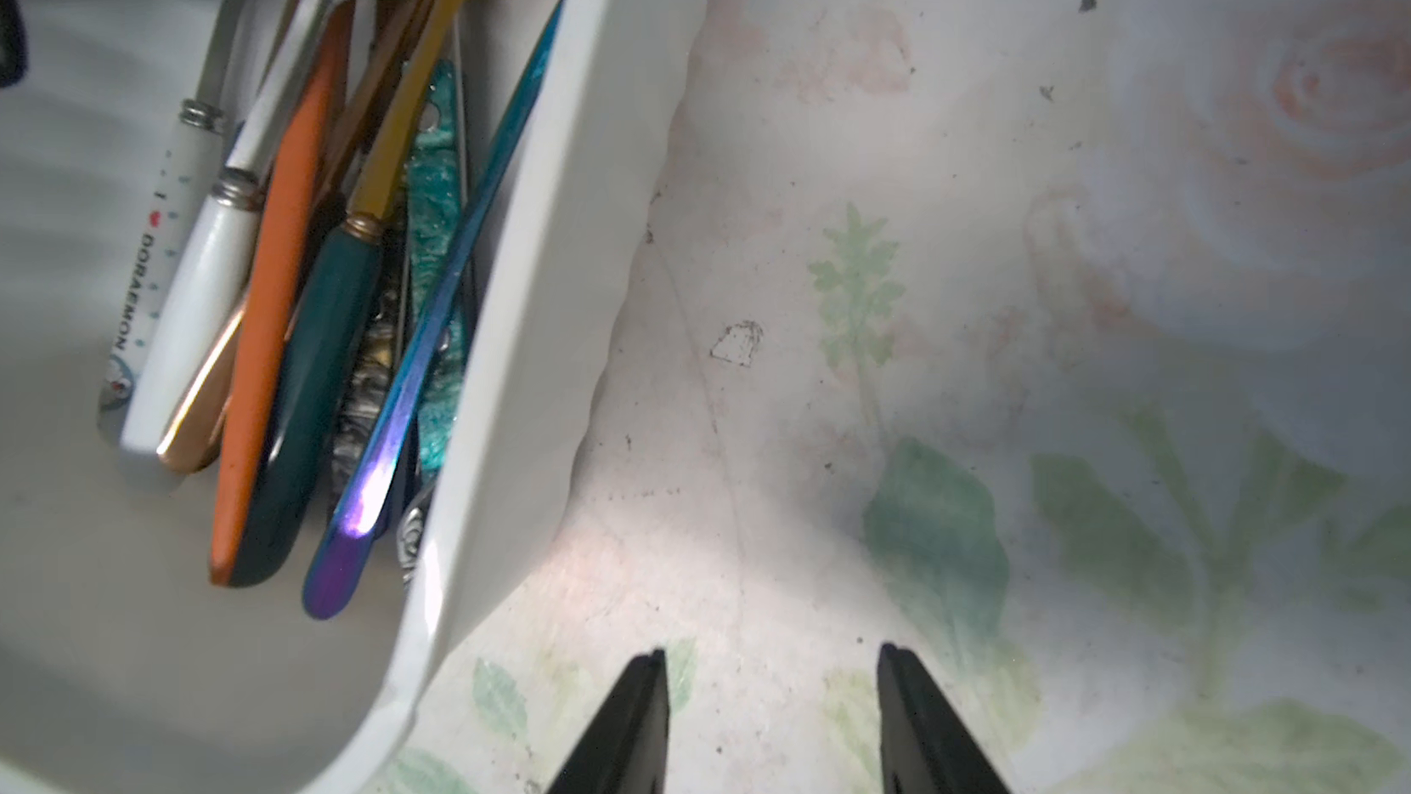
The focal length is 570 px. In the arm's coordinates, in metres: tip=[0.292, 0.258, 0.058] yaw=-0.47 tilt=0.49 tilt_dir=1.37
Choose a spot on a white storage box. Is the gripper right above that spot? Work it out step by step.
White storage box: pixel (152, 704)
Where the gripper would land: (782, 568)
Offset right in the image ≈ -0.110 m
Offset up in the image ≈ -0.011 m
Image right, in the arm's axes = (cos(yaw), sin(yaw)) = (cos(-0.47), sin(-0.47)) = (0.892, -0.453)
Image up, in the arm's axes = (-sin(yaw), cos(yaw)) = (0.453, 0.892)
Move = offset right × image right + offset up × image up = -0.110 × (0.892, -0.453) + (-0.011) × (0.453, 0.892) = (-0.103, 0.040) m
Target = tip + move = (0.292, 0.258) + (-0.103, 0.040) = (0.189, 0.298) m
Distance to move = √((-0.103)² + 0.040²) = 0.110 m
Lined up (within 0.02 m)? 0.110 ≥ 0.02, so no
